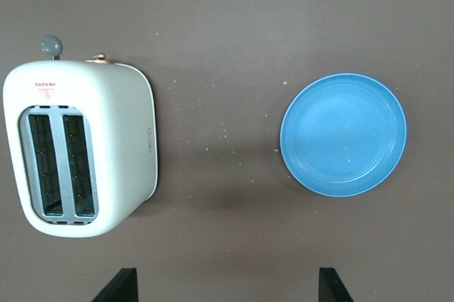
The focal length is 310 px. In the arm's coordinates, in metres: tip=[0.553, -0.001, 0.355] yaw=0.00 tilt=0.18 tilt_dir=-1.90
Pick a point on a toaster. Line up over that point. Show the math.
Toaster: at (79, 116)
Where the gripper would land: (254, 138)
Error right in the picture: about -0.219 m
Error up in the picture: about 0.058 m
Picture right, in the arm's axes = (cos(yaw), sin(yaw)) = (cos(0.00), sin(0.00)) = (1.000, 0.000)
Picture up, in the arm's axes = (-sin(yaw), cos(yaw)) = (0.000, 1.000)
Move = error right * picture right + error up * picture up = -0.219 * (1.000, 0.000) + 0.058 * (0.000, 1.000) = (-0.219, 0.058) m
Target = tip + move = (0.553, -0.001) + (-0.219, 0.058) = (0.334, 0.057) m
Length of the move = sqrt((-0.219)^2 + 0.058^2) = 0.227 m
Lined up to begin with (within 0.02 m)? 0.227 >= 0.02, so no
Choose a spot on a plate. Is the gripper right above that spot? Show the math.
Plate: at (344, 134)
Where the gripper would land: (254, 138)
Error right in the picture: about 0.146 m
Error up in the picture: about 0.006 m
Picture right, in the arm's axes = (cos(yaw), sin(yaw)) = (cos(0.00), sin(0.00)) = (1.000, 0.000)
Picture up, in the arm's axes = (-sin(yaw), cos(yaw)) = (0.000, 1.000)
Move = error right * picture right + error up * picture up = 0.146 * (1.000, 0.000) + 0.006 * (0.000, 1.000) = (0.146, 0.006) m
Target = tip + move = (0.553, -0.001) + (0.146, 0.006) = (0.699, 0.005) m
Length of the move = sqrt(0.146^2 + 0.006^2) = 0.146 m
Lined up (within 0.02 m)? 0.146 >= 0.02, so no
